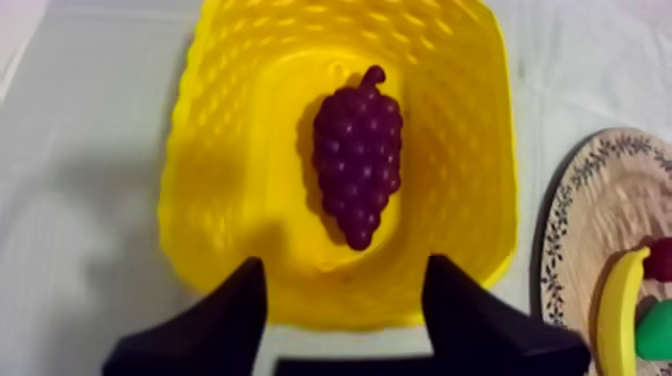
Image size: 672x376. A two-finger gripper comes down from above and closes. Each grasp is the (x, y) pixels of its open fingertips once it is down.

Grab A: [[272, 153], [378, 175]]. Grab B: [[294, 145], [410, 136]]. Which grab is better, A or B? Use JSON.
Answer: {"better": "B", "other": "finger_hits_object"}

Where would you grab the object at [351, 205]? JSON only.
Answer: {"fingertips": [[297, 156], [410, 153]]}

